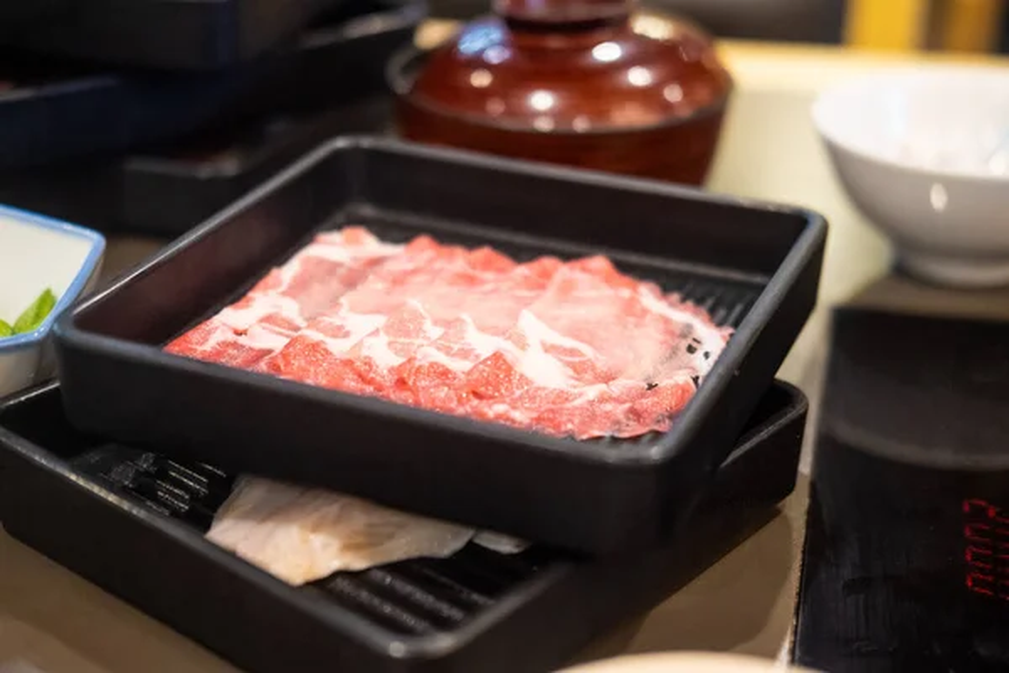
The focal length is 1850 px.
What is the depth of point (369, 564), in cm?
50.7
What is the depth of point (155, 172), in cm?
73.0
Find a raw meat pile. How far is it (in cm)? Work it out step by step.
Position in the image: (444, 364)
Edge pixels: (167, 349), (697, 308)
Span in pixels = sqrt((697 - 167)^2 + (349 - 308)^2) = 532 px
Actual span ≈ 16.3 cm
Distance = focal length * actual span / span in pixels = 1850 * 16.3 / 532 = 56.7 cm
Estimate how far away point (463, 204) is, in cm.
67.8
